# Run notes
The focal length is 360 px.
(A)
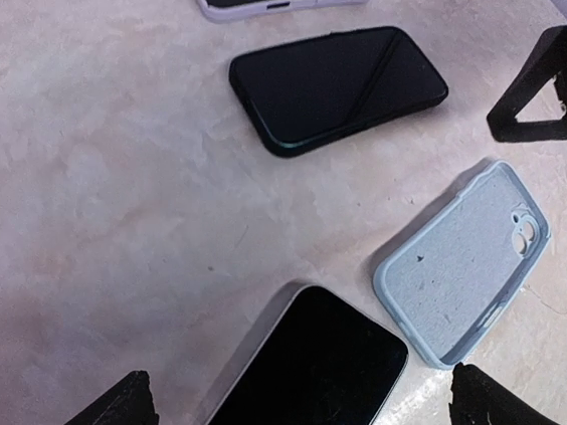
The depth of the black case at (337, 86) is 213 mm.
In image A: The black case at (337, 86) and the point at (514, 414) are 199 mm apart.
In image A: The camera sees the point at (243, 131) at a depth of 202 mm.
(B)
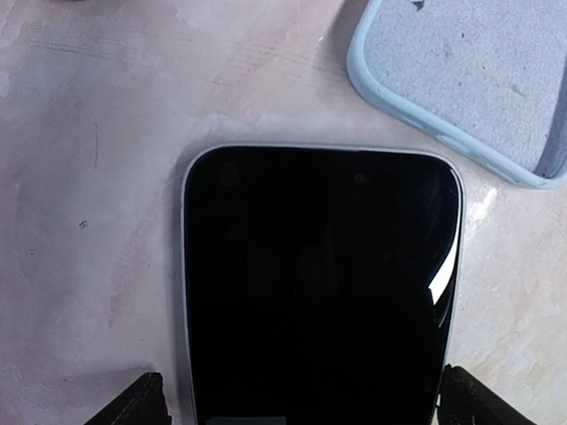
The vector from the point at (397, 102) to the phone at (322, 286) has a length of 50 mm.
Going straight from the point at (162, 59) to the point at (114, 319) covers 77 mm.
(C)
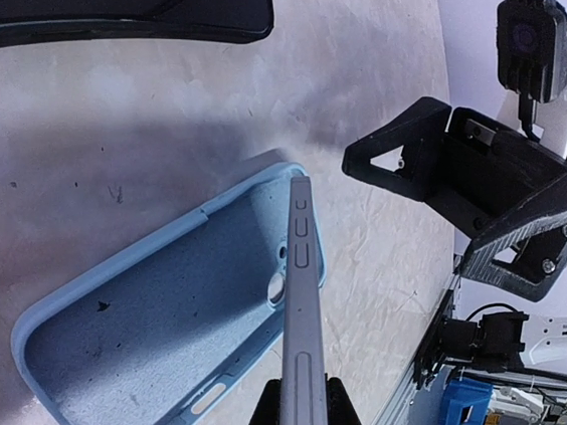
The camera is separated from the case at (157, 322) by 123 mm.
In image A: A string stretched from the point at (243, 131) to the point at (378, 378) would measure 154 mm.
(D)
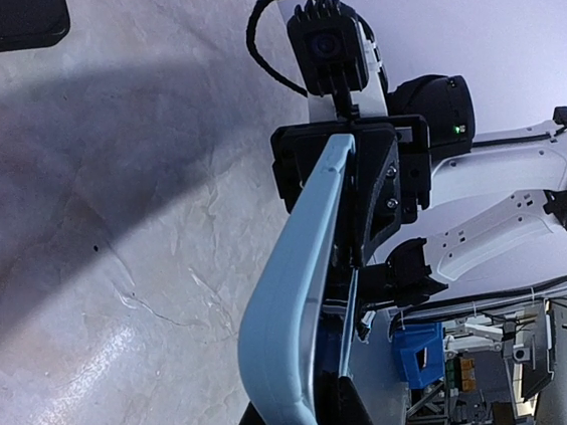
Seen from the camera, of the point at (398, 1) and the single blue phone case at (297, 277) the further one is the point at (398, 1).
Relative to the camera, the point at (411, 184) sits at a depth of 216 mm.
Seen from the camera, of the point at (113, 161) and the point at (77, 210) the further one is the point at (113, 161).
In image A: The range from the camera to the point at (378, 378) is 162 mm.
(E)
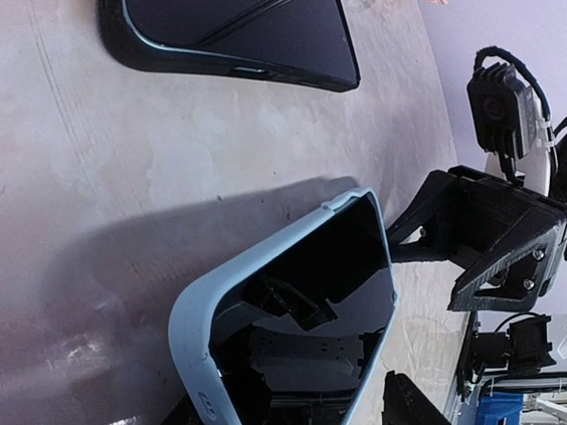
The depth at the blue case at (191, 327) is 66 mm.
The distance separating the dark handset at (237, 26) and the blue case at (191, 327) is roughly 96 mm.
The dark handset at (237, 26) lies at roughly 109 mm from the camera.
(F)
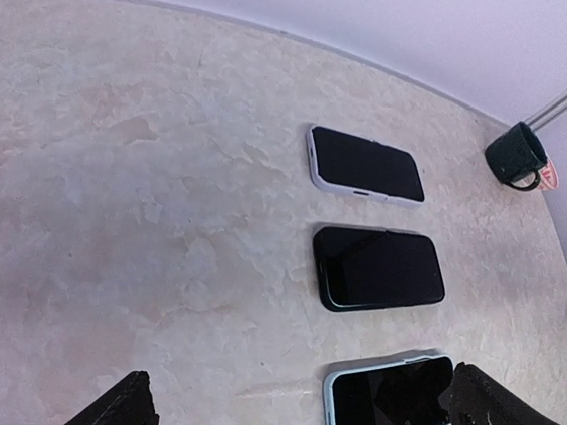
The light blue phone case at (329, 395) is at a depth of 245 mm.
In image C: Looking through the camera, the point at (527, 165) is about 157 mm away.
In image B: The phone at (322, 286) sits 89 mm from the camera.
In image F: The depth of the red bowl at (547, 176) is 565 mm.
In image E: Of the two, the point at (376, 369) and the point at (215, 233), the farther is the point at (376, 369).
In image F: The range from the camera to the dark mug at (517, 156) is 488 mm.
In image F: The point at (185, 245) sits 260 mm from the camera.
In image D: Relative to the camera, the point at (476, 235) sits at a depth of 426 mm.
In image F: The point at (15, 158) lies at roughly 223 mm from the camera.
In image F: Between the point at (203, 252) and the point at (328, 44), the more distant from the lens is the point at (328, 44).
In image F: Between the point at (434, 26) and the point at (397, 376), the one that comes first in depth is the point at (397, 376).
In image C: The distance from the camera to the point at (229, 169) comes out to 152 mm.
